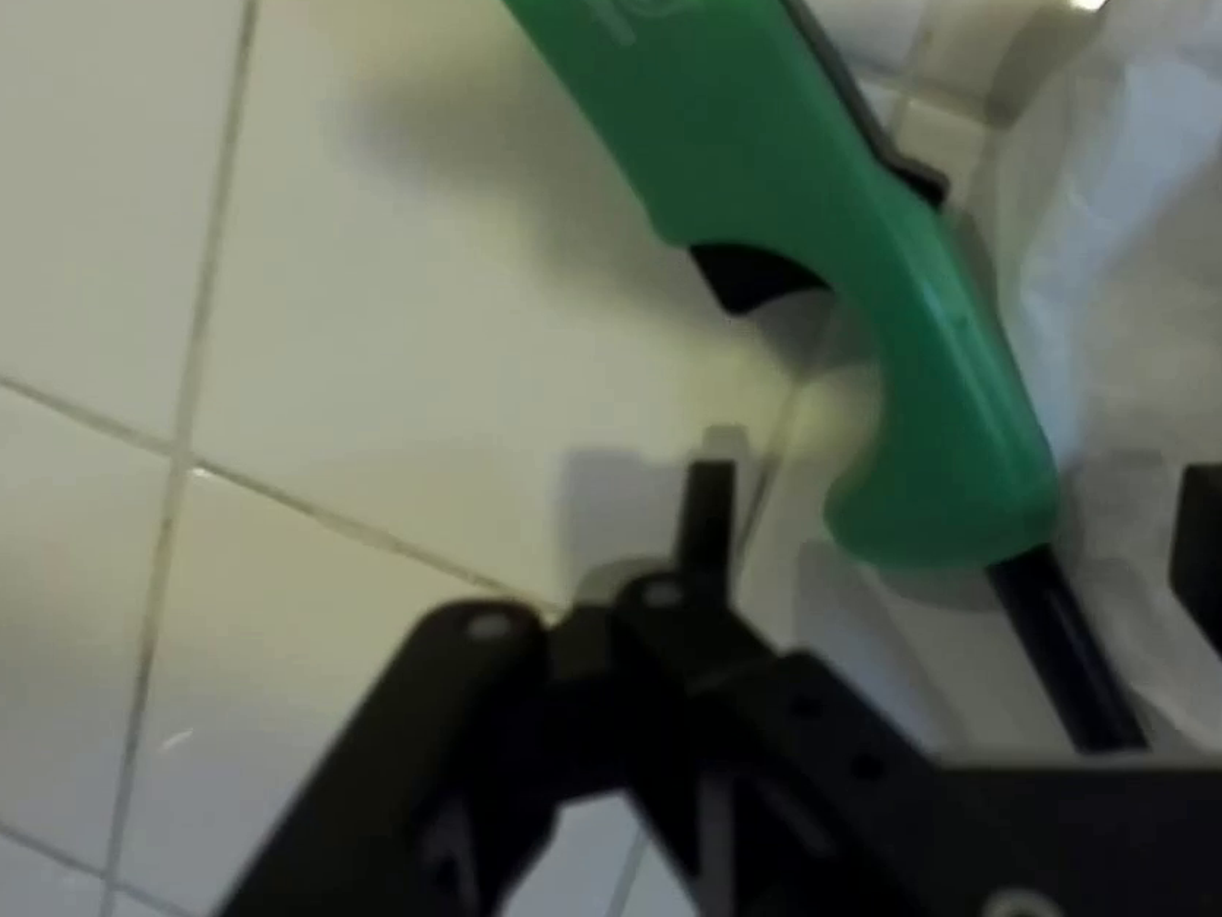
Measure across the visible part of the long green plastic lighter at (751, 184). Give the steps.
Real size: about 3.3 cm
Endpoints: (665, 240), (853, 119)
Size in the image = sqrt((853 - 665)^2 + (240 - 119)^2) = 224 px
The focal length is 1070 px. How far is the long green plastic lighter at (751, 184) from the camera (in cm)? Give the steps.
Depth = focal length * real size / size in the image = 1070 * 3.3 / 224 = 15.8 cm
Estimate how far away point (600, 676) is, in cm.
11.4
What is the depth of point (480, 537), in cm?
20.0
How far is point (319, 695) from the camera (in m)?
0.217
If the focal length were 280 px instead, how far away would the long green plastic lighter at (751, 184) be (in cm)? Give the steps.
Depth = focal length * real size / size in the image = 280 * 3.3 / 224 = 4.1 cm
